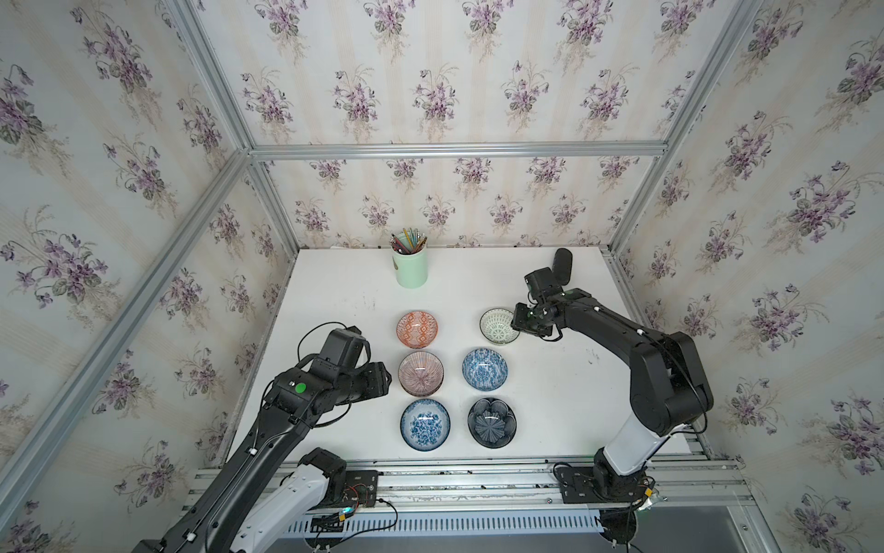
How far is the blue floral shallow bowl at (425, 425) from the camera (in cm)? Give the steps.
Real size ≈ 12.6 cm
Opposite edges: (399, 425), (451, 425)
Size in the image = 451 − 399 = 52 px
Focal length ≈ 340 px
Distance = focal length × real size ÷ size in the image = 340 × 12.6 ÷ 52 = 82.4 cm
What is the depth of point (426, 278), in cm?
114.4
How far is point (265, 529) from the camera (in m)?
0.50
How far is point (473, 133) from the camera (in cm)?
97.0
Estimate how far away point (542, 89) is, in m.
0.88
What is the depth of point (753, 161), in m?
0.74
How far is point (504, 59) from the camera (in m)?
0.83
